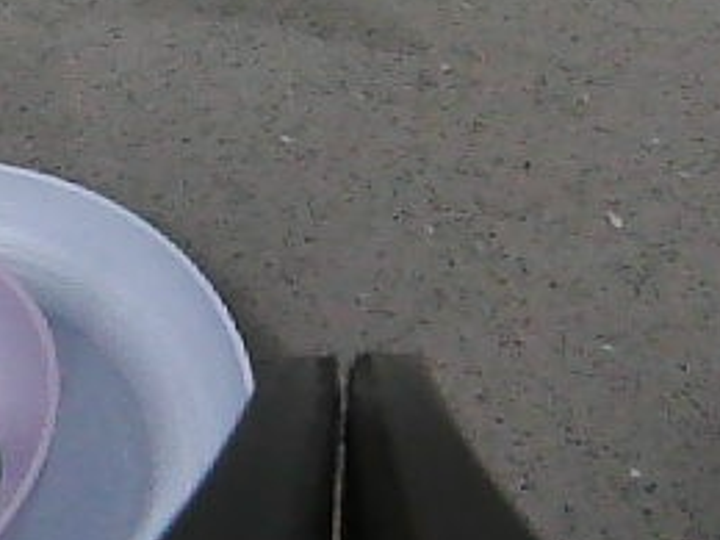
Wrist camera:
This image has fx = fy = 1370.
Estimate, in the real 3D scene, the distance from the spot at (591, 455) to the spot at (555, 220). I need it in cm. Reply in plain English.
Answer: The segment joining the spot at (591, 455) and the spot at (555, 220) has a length of 10.0 cm.
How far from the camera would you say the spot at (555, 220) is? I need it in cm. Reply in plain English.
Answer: The spot at (555, 220) appears at a camera distance of 49.7 cm.
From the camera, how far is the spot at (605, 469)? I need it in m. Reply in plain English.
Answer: The z-distance from the camera to the spot at (605, 469) is 0.428 m.
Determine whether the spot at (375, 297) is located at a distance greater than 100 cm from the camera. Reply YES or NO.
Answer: NO
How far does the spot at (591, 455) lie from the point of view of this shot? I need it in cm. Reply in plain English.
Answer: Measured from the camera, the spot at (591, 455) is 43.1 cm away.
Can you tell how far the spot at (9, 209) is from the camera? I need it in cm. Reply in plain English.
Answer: The estimated depth of the spot at (9, 209) from the camera is 45.0 cm.
